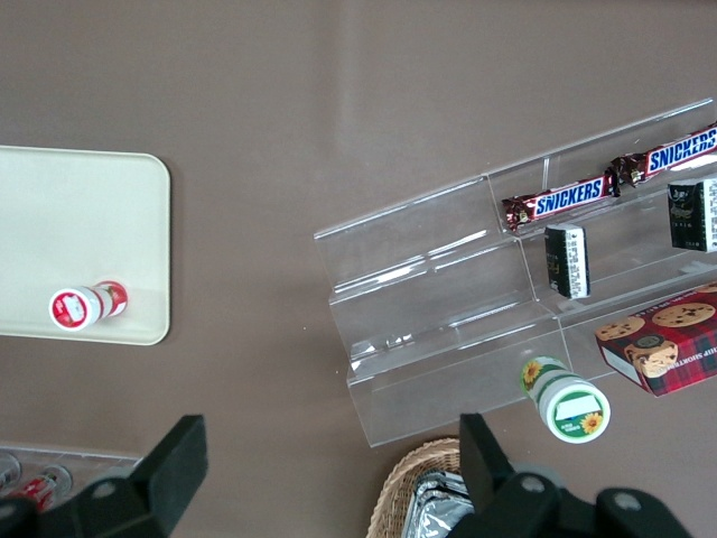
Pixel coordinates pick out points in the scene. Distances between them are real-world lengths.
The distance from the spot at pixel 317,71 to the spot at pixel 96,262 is 0.393 m.
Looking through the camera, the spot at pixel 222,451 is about 0.642 m away.
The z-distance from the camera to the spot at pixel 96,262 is 0.612 m.
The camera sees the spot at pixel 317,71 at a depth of 0.557 m.
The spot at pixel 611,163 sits 0.534 m from the camera.
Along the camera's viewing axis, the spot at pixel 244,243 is 0.595 m out.
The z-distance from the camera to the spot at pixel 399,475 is 0.586 m.
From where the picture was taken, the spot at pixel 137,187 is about 0.591 m away.
